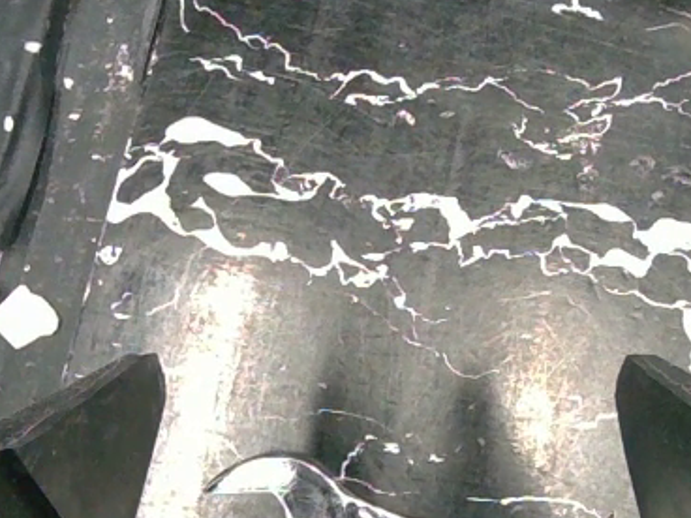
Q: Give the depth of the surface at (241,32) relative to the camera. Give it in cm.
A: Approx. 26.9 centimetres.
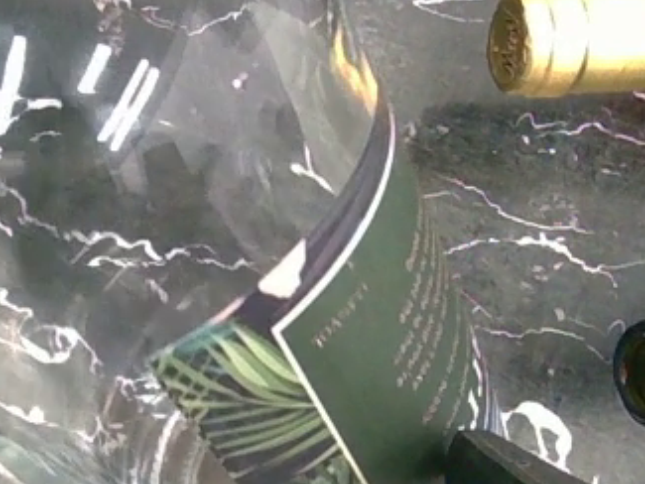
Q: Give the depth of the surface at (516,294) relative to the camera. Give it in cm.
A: Approx. 27.2 centimetres.
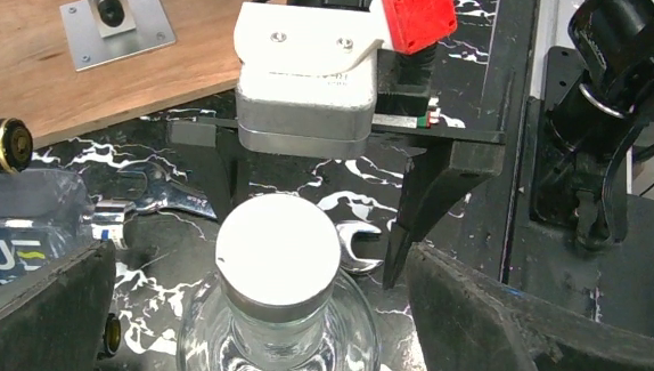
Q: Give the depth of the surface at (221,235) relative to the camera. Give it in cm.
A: Approx. 12.8 centimetres.
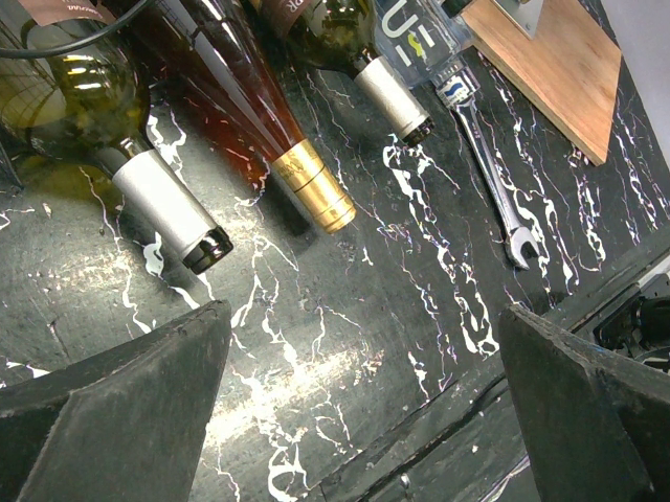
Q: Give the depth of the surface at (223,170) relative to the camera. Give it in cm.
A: Approx. 33.1 centimetres.
